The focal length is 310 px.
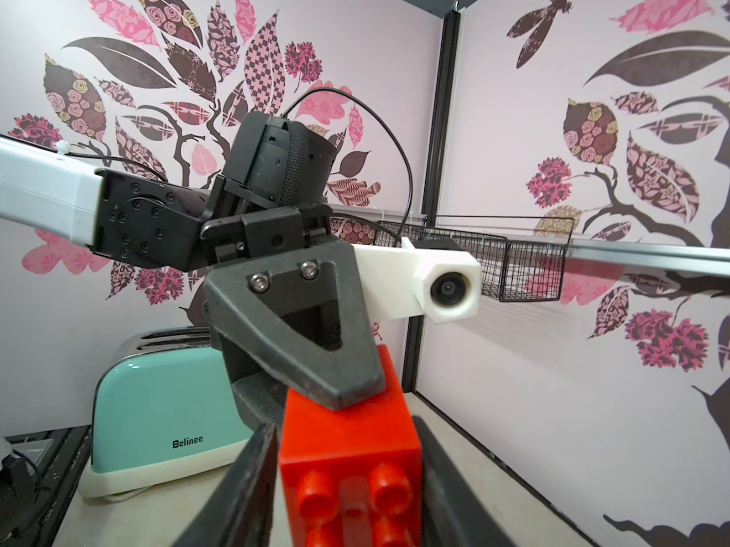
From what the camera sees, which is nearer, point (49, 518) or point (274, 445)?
point (274, 445)

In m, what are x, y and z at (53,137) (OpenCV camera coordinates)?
(-0.544, -0.221, 0.482)

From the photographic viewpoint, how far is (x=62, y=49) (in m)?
0.470

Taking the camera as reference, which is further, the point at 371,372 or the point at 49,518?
the point at 49,518

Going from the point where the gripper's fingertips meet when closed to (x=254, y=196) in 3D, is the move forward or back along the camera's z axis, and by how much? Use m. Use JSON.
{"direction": "forward", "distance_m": 0.105}

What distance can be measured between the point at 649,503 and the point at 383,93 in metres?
0.864

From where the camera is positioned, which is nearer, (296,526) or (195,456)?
(296,526)

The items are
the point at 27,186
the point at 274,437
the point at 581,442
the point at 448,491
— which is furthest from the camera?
the point at 581,442

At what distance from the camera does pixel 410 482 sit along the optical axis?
74mm

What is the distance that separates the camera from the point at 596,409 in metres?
0.544

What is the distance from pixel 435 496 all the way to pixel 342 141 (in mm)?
759

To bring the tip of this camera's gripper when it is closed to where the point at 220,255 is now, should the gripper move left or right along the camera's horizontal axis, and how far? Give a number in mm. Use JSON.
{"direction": "left", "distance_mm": 58}

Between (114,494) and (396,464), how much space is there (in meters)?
0.588

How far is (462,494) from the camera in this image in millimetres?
67

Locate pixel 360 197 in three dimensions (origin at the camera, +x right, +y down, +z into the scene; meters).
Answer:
(-0.016, -0.185, 0.785)

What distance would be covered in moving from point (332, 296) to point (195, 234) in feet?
0.381

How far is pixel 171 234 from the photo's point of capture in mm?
189

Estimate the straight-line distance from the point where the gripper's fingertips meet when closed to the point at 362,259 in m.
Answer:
0.086

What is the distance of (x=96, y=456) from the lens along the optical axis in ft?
1.395

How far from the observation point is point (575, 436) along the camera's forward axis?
56.7 cm

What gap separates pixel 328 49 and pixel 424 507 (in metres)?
0.819

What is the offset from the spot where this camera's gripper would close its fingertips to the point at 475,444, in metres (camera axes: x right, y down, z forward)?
(0.248, 0.305, 0.620)

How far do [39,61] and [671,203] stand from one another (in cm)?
100.7

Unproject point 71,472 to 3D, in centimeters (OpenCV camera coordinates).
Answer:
(-47.0, 29.7, 46.2)

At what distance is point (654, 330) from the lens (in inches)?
19.15

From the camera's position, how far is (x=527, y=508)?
54.9 cm

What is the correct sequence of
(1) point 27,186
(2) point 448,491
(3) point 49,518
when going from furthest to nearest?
1. (3) point 49,518
2. (1) point 27,186
3. (2) point 448,491
